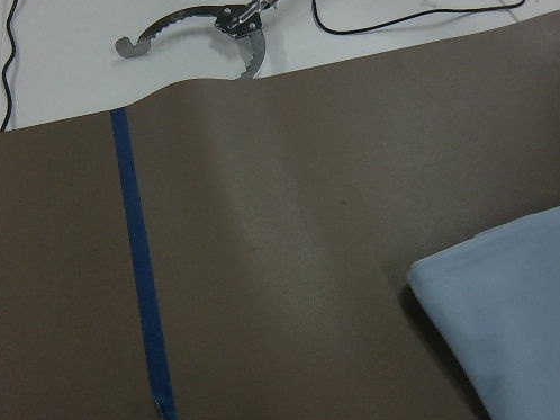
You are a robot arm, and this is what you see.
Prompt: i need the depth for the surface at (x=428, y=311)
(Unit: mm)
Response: 267 mm.

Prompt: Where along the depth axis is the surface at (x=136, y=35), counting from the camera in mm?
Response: 561 mm.

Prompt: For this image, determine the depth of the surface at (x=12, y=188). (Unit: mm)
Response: 322 mm.

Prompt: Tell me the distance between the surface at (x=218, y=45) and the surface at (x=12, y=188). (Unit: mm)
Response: 291 mm.

